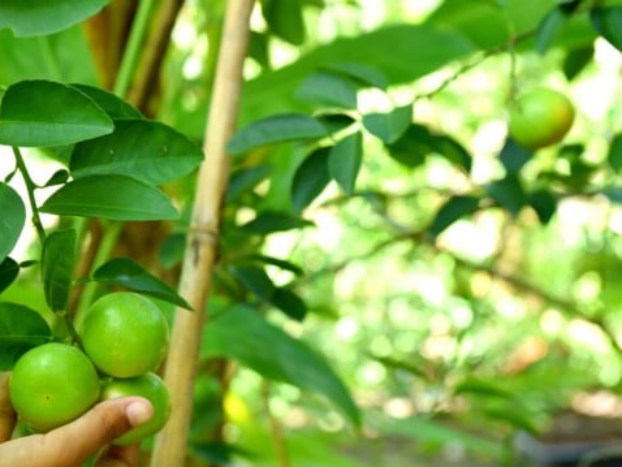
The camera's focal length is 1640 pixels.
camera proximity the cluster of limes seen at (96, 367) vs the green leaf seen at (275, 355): the cluster of limes
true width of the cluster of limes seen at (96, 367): 8.7 cm
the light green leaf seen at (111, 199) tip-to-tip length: 6.3 cm
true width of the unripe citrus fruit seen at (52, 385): 4.4 cm
